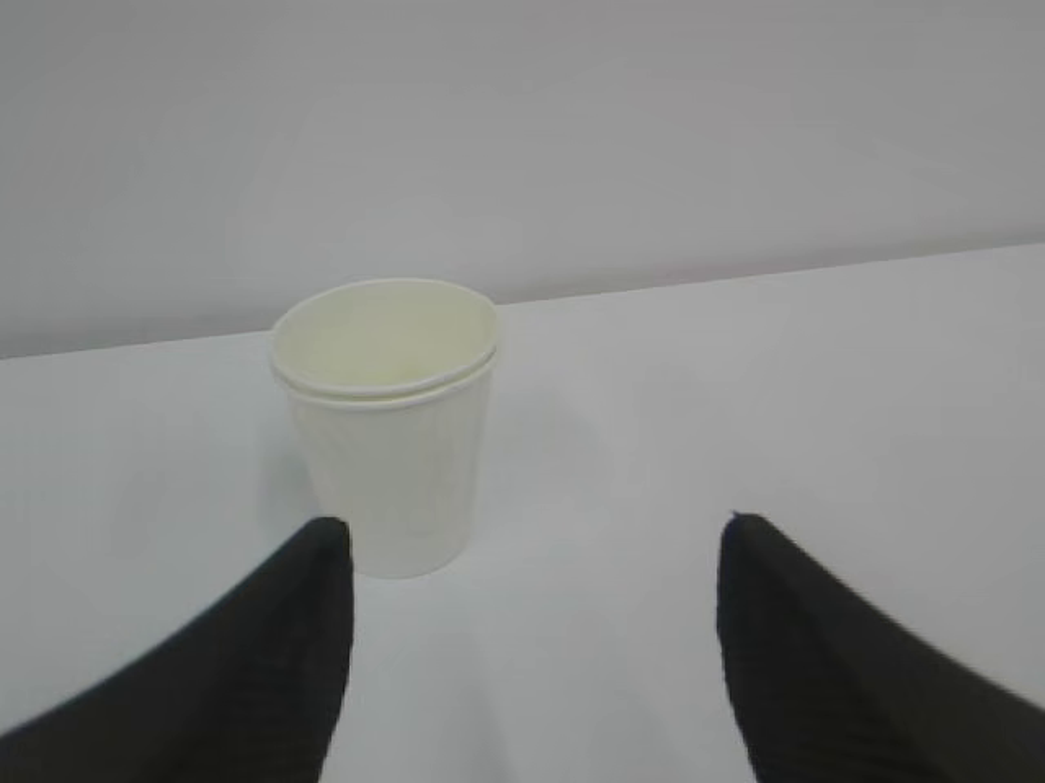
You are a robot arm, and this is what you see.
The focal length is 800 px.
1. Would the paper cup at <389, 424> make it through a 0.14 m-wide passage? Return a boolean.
True
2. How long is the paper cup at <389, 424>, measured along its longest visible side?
Approximately 0.106 m.
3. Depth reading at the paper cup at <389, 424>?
Approximately 0.241 m.
